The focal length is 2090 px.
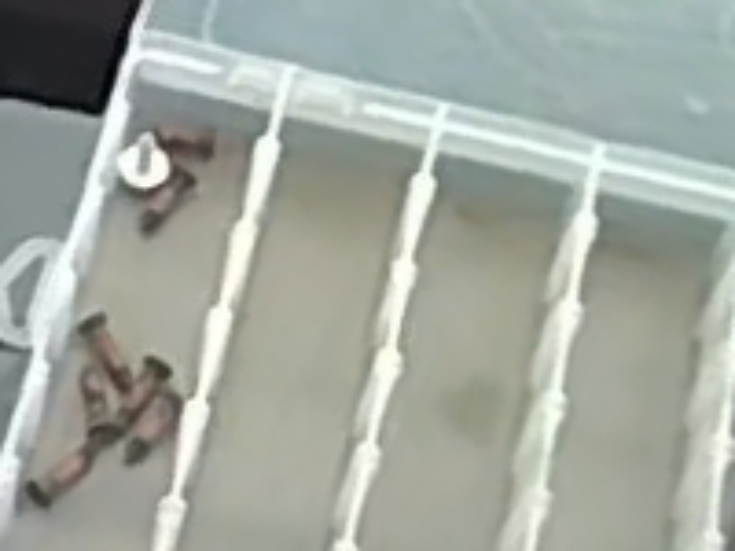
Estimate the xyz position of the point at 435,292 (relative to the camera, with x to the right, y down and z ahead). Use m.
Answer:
(0.020, 0.005, 0.626)

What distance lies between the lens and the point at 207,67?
61.3cm

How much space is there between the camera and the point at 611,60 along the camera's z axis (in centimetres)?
66.3

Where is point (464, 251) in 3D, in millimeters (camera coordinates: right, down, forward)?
(29, -7, 634)

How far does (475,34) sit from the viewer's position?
25.95 inches

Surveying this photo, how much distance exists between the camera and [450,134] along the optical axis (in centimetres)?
60.7

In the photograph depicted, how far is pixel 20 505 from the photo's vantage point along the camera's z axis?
1.819 feet

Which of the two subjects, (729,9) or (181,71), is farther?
(729,9)

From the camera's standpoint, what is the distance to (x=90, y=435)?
57.5 cm

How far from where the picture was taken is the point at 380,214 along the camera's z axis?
0.613 meters

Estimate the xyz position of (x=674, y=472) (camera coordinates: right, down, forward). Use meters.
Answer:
(0.085, 0.055, 0.601)

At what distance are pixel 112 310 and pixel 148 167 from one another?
0.047 meters

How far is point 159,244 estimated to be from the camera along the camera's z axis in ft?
1.998

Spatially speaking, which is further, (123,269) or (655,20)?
(655,20)

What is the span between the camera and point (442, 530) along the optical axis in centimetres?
58.5

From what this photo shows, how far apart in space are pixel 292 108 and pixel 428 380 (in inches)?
3.45

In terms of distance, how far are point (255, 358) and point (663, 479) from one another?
0.391 ft

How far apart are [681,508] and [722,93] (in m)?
0.138

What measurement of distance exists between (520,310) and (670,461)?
63mm

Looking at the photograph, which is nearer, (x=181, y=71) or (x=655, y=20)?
(x=181, y=71)

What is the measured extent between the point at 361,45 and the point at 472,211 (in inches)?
2.43
